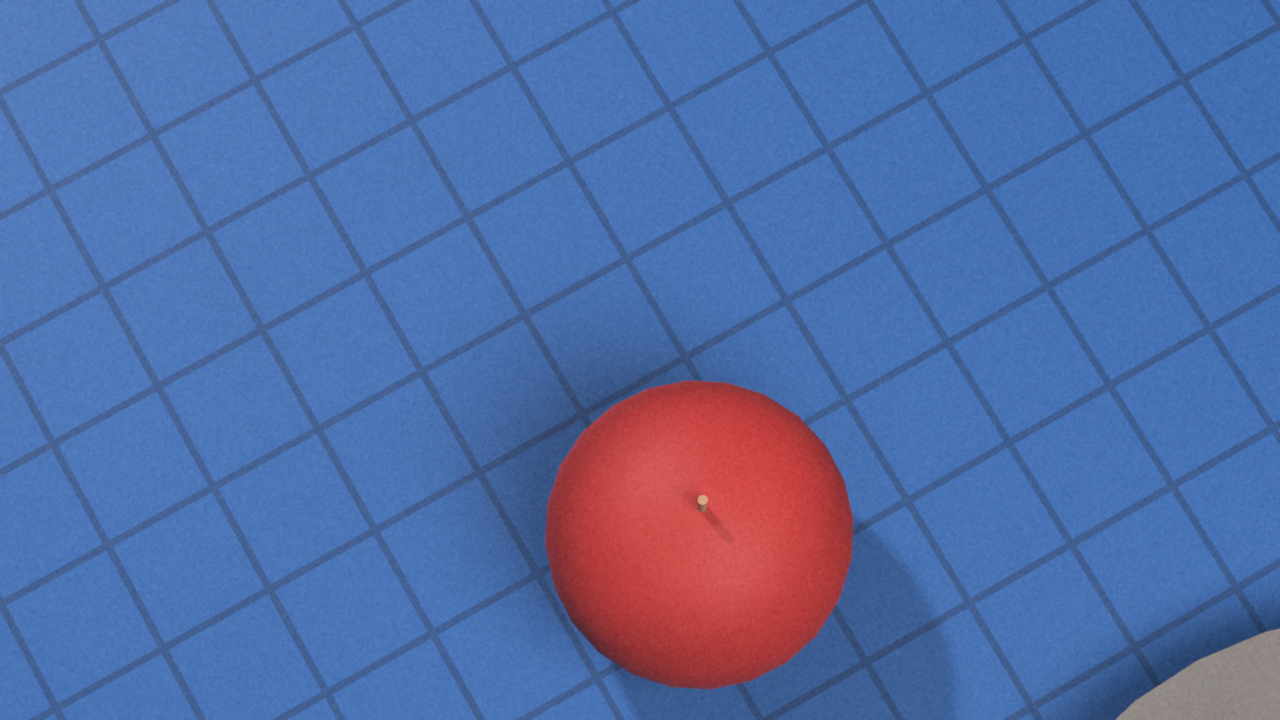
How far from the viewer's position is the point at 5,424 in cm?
85.4

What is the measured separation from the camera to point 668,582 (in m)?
0.771

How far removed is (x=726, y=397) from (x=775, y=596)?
55 mm

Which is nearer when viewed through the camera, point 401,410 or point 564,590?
point 564,590

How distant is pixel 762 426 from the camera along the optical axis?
2.579 ft

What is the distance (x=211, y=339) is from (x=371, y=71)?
0.091 metres

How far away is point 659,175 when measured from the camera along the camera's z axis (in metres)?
0.872

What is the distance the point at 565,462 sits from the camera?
801mm

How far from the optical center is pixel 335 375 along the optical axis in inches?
33.76

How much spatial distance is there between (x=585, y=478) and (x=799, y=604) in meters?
0.064

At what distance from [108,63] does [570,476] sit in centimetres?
19.9

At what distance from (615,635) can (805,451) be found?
6.9cm

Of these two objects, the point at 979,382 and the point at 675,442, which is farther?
the point at 979,382

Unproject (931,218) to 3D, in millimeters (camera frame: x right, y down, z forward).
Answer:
(83, -41, 869)

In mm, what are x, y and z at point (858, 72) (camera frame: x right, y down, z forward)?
(63, -83, 879)

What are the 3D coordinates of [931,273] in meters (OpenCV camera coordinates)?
(0.083, -0.025, 0.865)

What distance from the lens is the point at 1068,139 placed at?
0.874m

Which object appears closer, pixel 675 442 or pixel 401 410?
pixel 675 442

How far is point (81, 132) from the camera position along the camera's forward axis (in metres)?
0.874

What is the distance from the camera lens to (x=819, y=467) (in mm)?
790

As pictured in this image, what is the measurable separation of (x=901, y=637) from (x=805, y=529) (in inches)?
3.01
